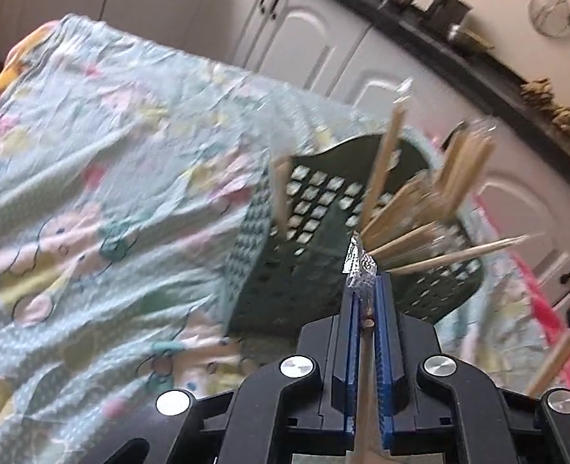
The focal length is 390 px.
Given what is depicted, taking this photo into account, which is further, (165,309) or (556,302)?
(556,302)

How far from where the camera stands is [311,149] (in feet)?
1.747

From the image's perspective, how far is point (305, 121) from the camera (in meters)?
0.592

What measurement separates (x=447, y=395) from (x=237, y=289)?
0.707 feet

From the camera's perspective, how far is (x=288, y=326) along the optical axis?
0.299m

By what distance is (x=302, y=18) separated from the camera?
1054 millimetres

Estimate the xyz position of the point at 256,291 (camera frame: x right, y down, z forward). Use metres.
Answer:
(-0.020, 0.040, 0.263)

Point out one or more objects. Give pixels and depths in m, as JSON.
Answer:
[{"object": "cartoon-print cloth", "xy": [61, 199], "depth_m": 0.306}, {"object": "dark green lattice utensil holder", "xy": [297, 263], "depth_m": 0.245}]

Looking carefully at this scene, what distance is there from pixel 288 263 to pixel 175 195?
174mm

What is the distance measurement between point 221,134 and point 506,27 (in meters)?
1.183

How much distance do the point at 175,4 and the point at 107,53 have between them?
1093mm

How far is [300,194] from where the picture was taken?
0.976 ft

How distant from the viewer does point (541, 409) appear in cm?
6.0

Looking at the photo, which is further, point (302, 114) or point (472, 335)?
point (302, 114)

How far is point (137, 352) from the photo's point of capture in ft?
0.822

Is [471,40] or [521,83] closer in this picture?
[471,40]

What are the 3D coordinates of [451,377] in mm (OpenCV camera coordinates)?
(33, 31, 73)

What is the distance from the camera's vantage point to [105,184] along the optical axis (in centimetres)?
34.2
